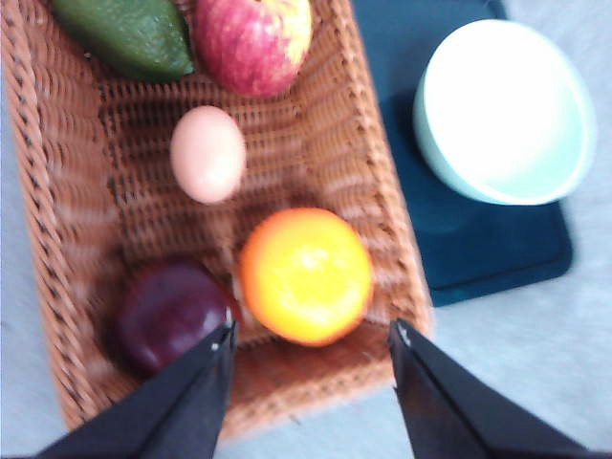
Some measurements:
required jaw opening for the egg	1.7 in
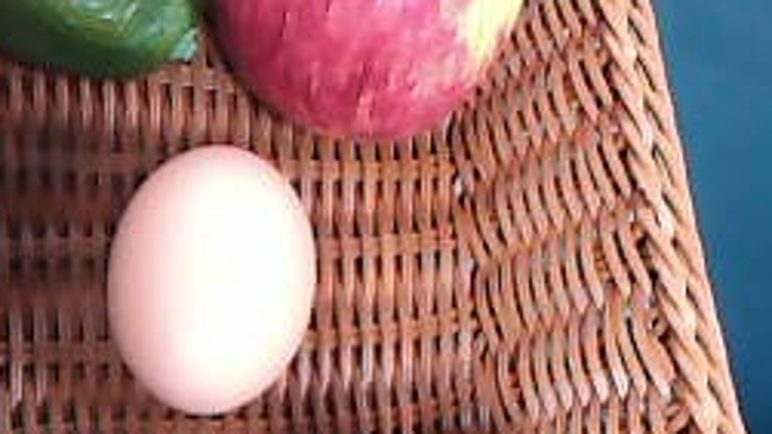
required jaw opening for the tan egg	1.7 in
